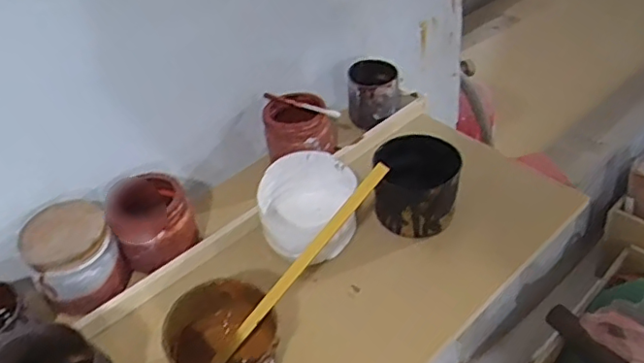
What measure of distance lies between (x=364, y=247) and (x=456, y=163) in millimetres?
95

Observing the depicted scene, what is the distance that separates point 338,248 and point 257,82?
0.17 metres

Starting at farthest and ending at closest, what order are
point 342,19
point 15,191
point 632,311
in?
1. point 632,311
2. point 342,19
3. point 15,191

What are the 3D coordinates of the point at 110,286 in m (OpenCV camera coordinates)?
(-0.147, 0.073, 0.414)

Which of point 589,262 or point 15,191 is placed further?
point 589,262

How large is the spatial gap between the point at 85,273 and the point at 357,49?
1.056ft

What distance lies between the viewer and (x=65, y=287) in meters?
0.39

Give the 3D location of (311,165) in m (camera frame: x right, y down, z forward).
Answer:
(-0.008, -0.013, 0.454)

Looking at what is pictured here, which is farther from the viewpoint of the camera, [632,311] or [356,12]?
[632,311]

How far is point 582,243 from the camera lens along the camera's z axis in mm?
1285

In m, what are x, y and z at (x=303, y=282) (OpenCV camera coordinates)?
(-0.014, 0.073, 0.425)

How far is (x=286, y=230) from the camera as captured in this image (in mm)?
463

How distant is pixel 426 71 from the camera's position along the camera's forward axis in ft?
2.21

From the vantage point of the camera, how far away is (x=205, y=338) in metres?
0.38

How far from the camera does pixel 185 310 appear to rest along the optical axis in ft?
1.18

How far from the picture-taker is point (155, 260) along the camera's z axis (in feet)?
1.40

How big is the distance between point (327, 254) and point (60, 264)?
0.587ft

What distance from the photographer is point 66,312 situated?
1.364ft

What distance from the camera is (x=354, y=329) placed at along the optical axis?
1.368ft

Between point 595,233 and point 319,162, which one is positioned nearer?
point 319,162

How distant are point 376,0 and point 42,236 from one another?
37.3cm

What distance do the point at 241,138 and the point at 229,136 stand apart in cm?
1.4

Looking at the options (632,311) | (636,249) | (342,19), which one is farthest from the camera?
(636,249)
